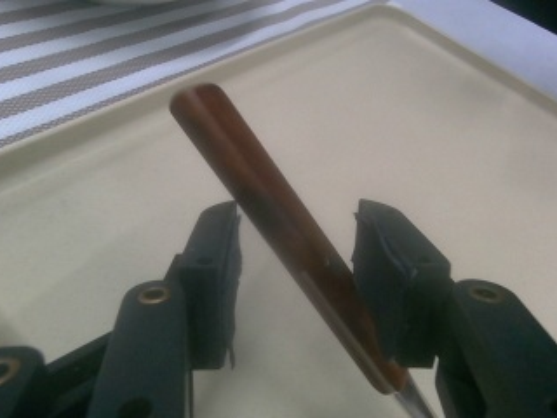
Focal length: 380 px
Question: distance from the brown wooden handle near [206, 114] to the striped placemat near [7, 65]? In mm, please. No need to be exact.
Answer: 165

